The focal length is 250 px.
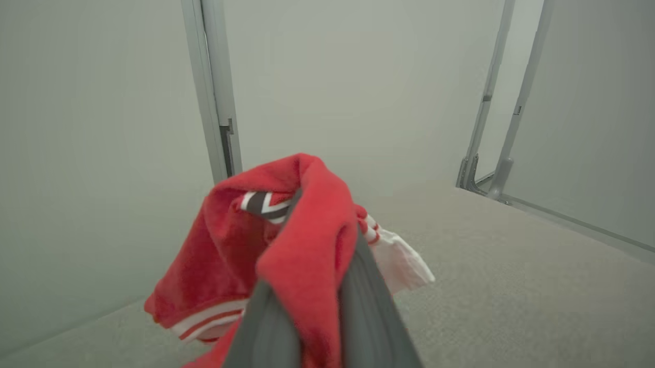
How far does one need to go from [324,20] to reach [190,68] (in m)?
0.296

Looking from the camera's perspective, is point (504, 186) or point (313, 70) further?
point (504, 186)

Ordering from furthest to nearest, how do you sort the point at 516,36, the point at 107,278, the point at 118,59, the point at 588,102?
the point at 516,36, the point at 588,102, the point at 107,278, the point at 118,59

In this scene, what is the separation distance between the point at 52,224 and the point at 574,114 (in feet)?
4.187

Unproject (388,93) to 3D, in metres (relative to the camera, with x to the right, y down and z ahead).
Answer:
(0.178, -0.263, 0.723)

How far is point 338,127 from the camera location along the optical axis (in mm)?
667

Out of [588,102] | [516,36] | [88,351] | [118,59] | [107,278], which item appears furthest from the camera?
[516,36]

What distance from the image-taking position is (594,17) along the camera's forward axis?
0.621m

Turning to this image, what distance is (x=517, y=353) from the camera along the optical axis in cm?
23.5

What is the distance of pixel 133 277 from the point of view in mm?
508

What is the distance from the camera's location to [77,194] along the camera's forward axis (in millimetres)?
402

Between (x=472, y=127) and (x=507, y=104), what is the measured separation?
0.150m

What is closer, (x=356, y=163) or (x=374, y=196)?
(x=356, y=163)

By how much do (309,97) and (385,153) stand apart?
1.132 ft

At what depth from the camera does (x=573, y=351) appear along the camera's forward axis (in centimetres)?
23.8

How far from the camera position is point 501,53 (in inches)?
33.76

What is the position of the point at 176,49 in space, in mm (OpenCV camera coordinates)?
(-253, -227, 407)

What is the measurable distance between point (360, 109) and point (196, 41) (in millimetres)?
416

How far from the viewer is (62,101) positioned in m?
0.348

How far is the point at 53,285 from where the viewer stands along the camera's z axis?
0.426 m

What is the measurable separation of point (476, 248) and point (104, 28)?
0.642 meters

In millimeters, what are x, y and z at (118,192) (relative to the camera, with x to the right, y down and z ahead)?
(-373, 15, 437)
